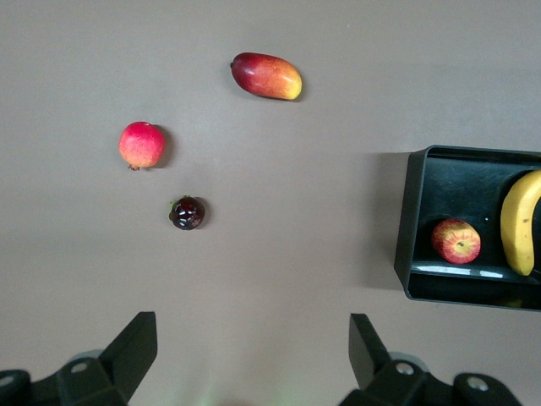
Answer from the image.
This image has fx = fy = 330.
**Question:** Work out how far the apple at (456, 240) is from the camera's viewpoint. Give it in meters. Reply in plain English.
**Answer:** Measured from the camera, the apple at (456, 240) is 0.528 m away.

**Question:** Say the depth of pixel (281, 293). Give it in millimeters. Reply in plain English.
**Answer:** Looking through the camera, pixel (281, 293) is about 638 mm away.

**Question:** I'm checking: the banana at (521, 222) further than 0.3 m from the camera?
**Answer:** yep

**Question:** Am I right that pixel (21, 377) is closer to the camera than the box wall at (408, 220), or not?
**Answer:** yep

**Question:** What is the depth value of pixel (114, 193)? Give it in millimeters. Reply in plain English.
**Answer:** The camera is separated from pixel (114, 193) by 633 mm.

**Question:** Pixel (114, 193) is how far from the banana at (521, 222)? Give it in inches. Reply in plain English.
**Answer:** The distance from the banana at (521, 222) to pixel (114, 193) is 28.6 in.

